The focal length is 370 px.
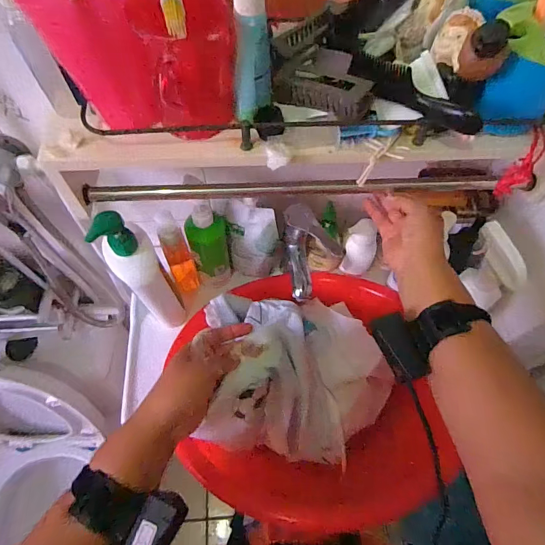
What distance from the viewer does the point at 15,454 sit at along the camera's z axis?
947 mm

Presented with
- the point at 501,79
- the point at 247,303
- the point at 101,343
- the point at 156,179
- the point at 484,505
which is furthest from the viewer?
the point at 101,343

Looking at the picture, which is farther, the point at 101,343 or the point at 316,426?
the point at 101,343

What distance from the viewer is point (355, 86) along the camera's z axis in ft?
1.21

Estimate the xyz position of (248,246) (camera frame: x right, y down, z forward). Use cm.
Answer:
(-3.9, -4.3, 61.8)

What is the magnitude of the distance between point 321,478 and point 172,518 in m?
0.28

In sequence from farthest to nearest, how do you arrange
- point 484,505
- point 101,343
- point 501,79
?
point 101,343, point 501,79, point 484,505

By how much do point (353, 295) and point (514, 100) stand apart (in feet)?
1.23

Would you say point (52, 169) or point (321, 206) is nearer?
point (52, 169)

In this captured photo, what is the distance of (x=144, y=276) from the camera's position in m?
0.52

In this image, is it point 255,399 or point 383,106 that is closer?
point 383,106

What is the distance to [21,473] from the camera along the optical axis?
37.43 inches

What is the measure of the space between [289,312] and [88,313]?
1.543ft

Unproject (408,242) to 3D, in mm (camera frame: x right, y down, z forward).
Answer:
(158, -35, 431)

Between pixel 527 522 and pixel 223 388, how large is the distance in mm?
284

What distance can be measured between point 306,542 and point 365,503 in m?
0.09

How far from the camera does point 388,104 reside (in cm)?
39.3

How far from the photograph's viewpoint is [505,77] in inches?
14.20

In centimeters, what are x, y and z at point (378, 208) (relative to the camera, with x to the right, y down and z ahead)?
(14.5, -8.8, 51.0)

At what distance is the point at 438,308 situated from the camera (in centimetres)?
38.5

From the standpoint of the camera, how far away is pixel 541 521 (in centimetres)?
26.9

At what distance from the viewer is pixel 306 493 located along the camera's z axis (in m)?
0.50

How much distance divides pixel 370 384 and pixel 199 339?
0.31 m
